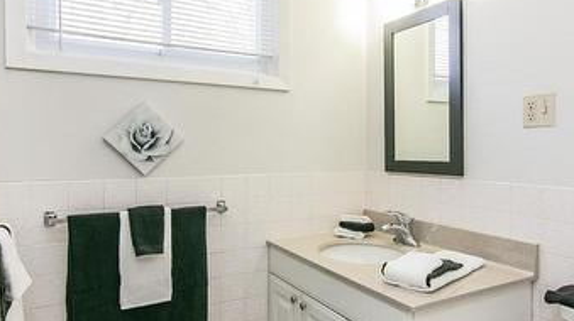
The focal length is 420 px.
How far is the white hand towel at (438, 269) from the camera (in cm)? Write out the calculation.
Edges: (380, 268), (484, 265)
Actual size ≈ 31.7 cm
Size in the image = √((484 - 380)² + (268 - 265)²) = 104 px
Depth = focal length × actual size / size in the image = 420 × 31.7 / 104 = 128.0 cm
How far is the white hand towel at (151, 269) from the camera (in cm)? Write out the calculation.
Edges: (125, 210), (127, 310)
Actual size ≈ 36.8 cm
Size in the image = √((127 - 125)² + (310 - 210)²) = 100 px
Depth = focal length × actual size / size in the image = 420 × 36.8 / 100 = 154.6 cm
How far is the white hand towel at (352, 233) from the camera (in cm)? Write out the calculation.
Edges: (333, 229), (365, 237)
Actual size ≈ 15.2 cm
Size in the image = √((365 - 333)² + (237 - 229)²) = 33 px
Depth = focal length × actual size / size in the image = 420 × 15.2 / 33 = 193.5 cm
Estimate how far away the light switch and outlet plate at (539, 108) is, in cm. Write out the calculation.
Edges: (539, 93), (539, 128)
Actual size ≈ 11.7 cm
Size in the image = 128 - 93 = 35 px
Depth = focal length × actual size / size in the image = 420 × 11.7 / 35 = 140.4 cm
